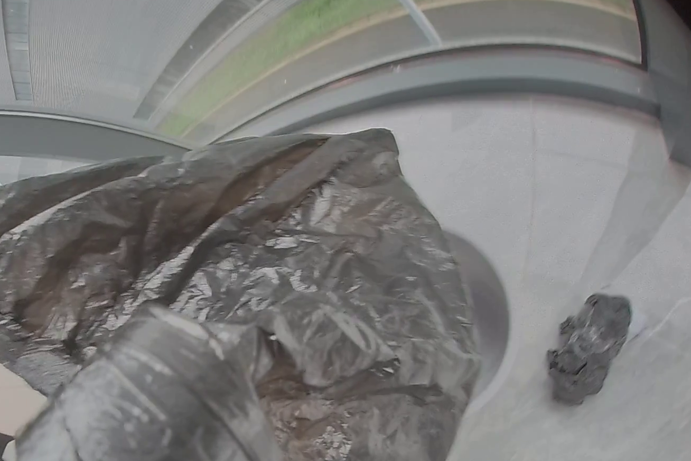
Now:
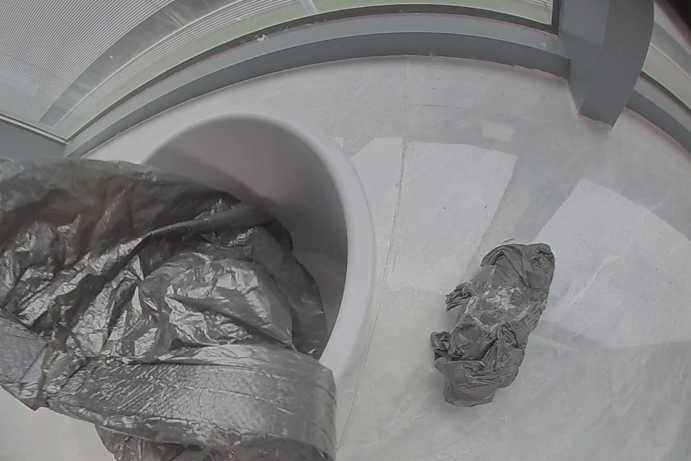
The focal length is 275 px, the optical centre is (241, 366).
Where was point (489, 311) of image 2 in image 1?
[585, 343]
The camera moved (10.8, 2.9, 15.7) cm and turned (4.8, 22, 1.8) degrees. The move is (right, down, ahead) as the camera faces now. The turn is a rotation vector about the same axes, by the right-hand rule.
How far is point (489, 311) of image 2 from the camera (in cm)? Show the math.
In image 1: (585, 343)
Lens distortion: too large to triangulate
Estimated depth ≈ 18.4 cm
